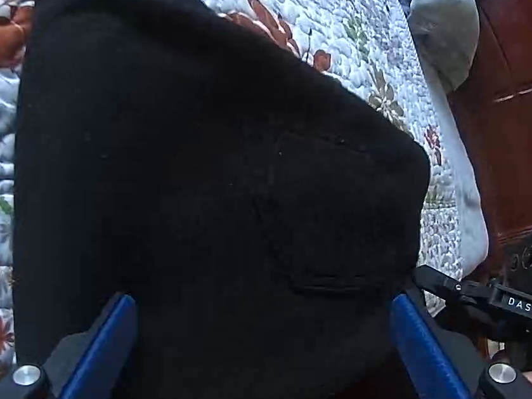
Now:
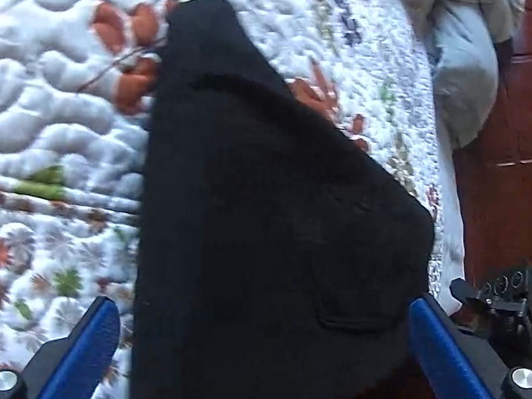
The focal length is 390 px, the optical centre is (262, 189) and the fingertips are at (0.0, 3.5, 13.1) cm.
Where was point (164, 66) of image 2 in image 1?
[37, 5]
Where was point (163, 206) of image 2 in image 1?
[41, 164]
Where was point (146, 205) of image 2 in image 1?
[22, 162]
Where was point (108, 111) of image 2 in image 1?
out of view
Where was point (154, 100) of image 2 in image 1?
[29, 44]
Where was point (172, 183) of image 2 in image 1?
[49, 134]
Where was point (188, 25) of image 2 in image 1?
out of view
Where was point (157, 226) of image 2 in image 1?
[34, 190]
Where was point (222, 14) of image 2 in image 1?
out of view
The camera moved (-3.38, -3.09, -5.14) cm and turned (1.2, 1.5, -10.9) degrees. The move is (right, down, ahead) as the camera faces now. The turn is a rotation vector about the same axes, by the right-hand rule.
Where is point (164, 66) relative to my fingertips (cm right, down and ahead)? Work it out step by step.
Match in image 1: (37, 5)
Lens distortion: too large to triangulate
Depth by eye ~ 17.9 cm
Right of the camera ~ -4.8 cm
Down from the camera ~ -6.0 cm
From the fingertips = (right, down, depth) - fingertips = (-4.8, -6.0, 17.9) - (0.0, 3.5, 13.1) = (-4.8, -9.5, 4.8) cm
Between the fingers? no
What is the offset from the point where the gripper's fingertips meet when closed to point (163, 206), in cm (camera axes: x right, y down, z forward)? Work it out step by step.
Match in image 1: (41, 164)
Lens distortion: too large to triangulate
Depth by eye ~ 16.8 cm
Right of the camera = (x - centre x) * depth / focal length = (163 - 262) * 16.8 / 390 = -4.3 cm
Down from the camera = (y - centre y) * depth / focal length = (206 - 189) * 16.8 / 390 = 0.7 cm
From the fingertips = (right, down, depth) - fingertips = (-4.3, 0.7, 16.8) - (0.0, 3.5, 13.1) = (-4.3, -2.8, 3.7) cm
Between the fingers? no
